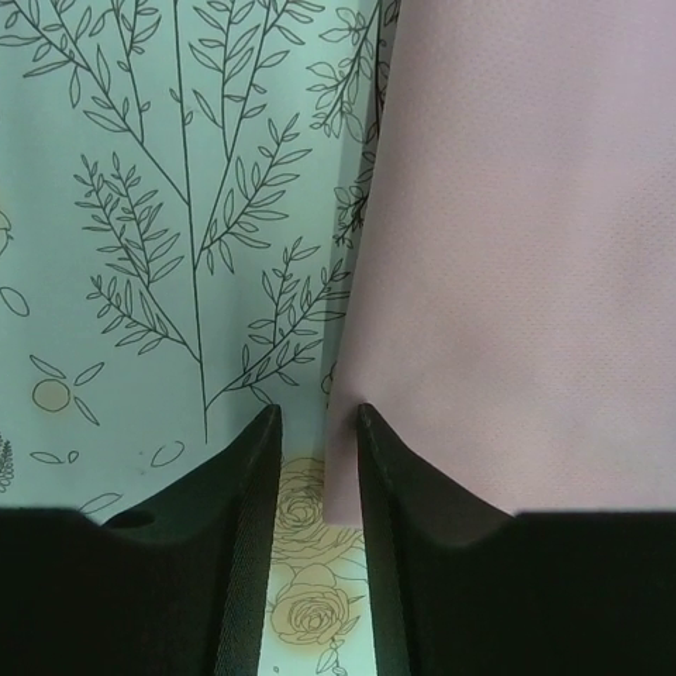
lateral correction for the pink cloth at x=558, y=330: 2.6 in to the right
